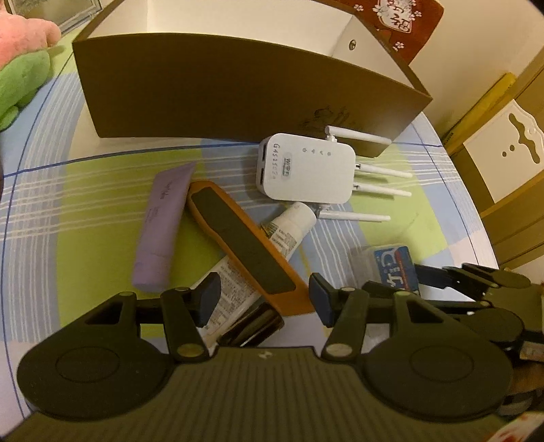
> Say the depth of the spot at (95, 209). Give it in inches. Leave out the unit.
7.4
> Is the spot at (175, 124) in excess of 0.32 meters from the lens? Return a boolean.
False
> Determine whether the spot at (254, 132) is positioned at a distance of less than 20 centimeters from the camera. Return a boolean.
False
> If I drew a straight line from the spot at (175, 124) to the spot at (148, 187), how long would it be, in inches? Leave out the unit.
2.6
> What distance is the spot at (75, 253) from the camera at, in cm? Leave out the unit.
16.8
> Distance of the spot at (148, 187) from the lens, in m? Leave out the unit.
0.212
